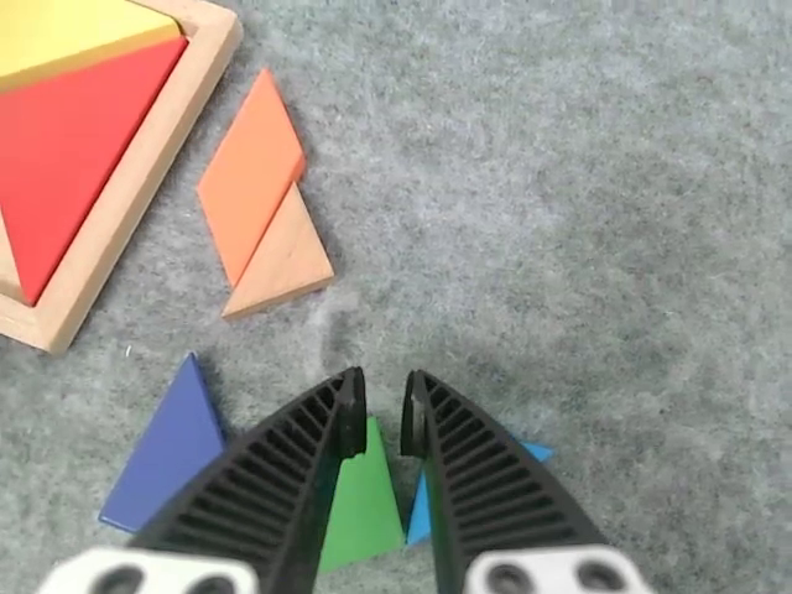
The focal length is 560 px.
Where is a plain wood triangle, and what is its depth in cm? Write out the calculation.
Position in the image: (287, 266)
Endpoints: (256, 249), (323, 287)
Size in pixels = √((323 − 256)² + (287 − 249)²) = 77 px
True size ≈ 2.4 cm
Distance = focal length × true size ÷ size in pixels = 560 × 2.4 ÷ 77 = 17.5 cm
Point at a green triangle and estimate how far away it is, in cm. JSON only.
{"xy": [365, 507], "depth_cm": 15.7}
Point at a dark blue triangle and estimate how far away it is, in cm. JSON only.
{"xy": [166, 453], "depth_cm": 15.6}
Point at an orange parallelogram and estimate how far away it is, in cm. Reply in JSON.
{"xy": [254, 173], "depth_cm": 18.2}
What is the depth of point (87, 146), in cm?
18.2
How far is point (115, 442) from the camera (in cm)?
16.5
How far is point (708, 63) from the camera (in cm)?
21.3
